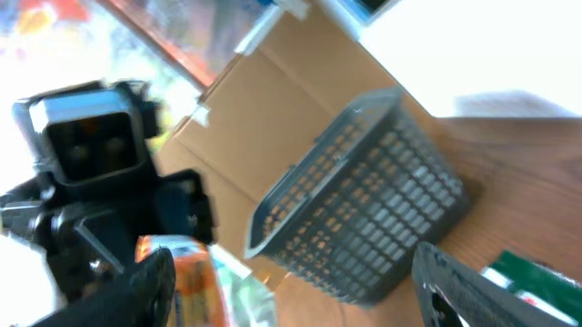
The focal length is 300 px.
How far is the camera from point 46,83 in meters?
0.88

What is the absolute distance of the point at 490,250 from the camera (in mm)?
485

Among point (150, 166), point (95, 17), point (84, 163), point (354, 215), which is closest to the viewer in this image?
point (84, 163)

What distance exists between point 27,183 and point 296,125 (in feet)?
2.48

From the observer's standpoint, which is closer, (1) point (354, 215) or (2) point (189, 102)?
(1) point (354, 215)

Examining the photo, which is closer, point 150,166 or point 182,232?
point 182,232

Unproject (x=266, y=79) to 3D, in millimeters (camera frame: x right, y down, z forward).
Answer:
(-67, -259, 923)

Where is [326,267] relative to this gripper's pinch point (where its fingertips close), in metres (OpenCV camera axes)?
(0.072, 0.166, 0.465)

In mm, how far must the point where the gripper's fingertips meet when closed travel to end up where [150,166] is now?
137

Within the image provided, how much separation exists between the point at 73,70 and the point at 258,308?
97.6 cm

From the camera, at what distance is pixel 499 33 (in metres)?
0.52

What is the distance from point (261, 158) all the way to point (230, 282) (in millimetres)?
455

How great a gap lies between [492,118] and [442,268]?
80.7 centimetres

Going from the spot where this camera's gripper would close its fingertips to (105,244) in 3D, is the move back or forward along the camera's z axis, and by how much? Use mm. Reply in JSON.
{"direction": "forward", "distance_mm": 58}

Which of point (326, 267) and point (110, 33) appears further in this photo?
point (110, 33)

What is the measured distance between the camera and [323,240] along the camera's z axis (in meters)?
0.54

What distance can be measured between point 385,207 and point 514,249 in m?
0.20

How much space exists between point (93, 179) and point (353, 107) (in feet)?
2.22

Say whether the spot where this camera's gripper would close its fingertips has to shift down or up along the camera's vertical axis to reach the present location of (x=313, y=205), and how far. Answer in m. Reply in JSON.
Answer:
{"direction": "down", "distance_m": 0.041}

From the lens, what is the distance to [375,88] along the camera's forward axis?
0.96 meters

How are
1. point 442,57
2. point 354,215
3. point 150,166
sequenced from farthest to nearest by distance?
point 442,57, point 354,215, point 150,166

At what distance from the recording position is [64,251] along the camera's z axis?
0.17 metres

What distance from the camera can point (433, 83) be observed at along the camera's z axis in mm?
821

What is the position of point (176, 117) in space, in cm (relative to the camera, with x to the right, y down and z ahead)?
(-35.4, -14.2, 93.6)

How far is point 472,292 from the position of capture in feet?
0.21

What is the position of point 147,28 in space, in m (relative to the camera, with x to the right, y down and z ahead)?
(-0.424, -0.404, 0.884)

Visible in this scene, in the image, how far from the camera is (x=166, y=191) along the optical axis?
0.19 metres
